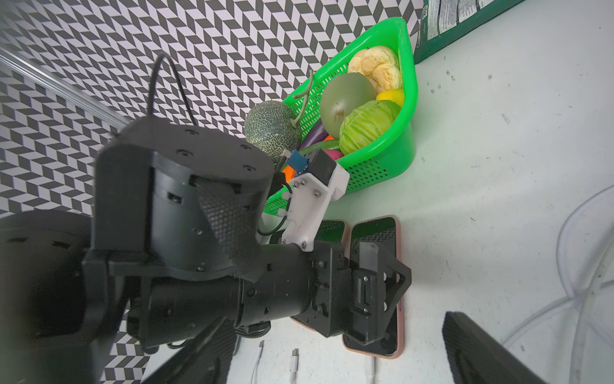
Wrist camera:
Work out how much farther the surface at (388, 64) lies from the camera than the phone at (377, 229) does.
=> Just about 5.2 cm.
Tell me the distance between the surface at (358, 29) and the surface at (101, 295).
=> I'd say 54.7 cm.
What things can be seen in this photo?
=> A black robot arm with a gripper, a green basket of fruit and vegetables, phone-like devices, cables and a black, white and grey patterned backdrop are in view.
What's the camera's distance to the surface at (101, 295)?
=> The surface at (101, 295) sits about 9.8 cm away.
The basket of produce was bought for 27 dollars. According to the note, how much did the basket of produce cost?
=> The basket of produce cost 27 dollars.
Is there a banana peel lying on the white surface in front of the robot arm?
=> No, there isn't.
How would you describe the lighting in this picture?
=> Bright and fairly even
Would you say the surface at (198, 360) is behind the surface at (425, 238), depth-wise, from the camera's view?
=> No.
